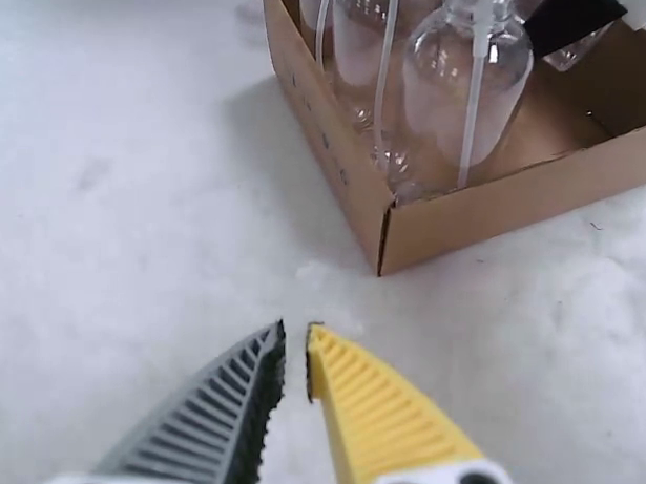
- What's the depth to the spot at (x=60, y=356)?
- 20.9 cm
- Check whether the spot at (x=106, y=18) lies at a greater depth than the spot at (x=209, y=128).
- yep
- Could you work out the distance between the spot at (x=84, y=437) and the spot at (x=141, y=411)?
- 2.3 cm
